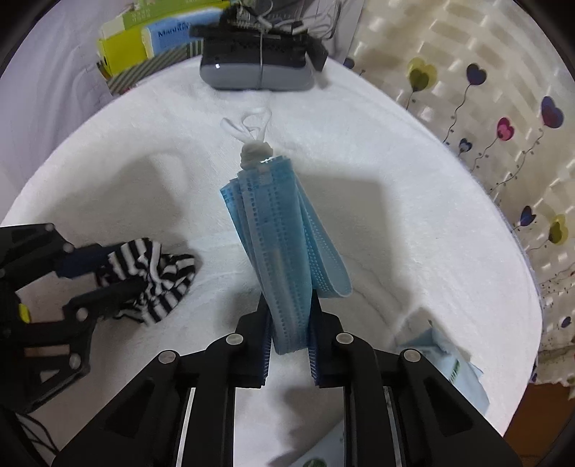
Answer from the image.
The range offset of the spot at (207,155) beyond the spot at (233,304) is 3.8 centimeters.
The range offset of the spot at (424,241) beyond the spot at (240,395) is 5.6 centimeters.
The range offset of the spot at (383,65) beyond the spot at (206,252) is 13.5 centimeters.
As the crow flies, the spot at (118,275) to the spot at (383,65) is 47.1 centimeters.
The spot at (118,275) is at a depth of 10.3 centimeters.
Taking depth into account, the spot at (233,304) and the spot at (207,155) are 12.4 centimeters apart.
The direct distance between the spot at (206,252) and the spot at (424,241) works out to 17.9 centimeters.
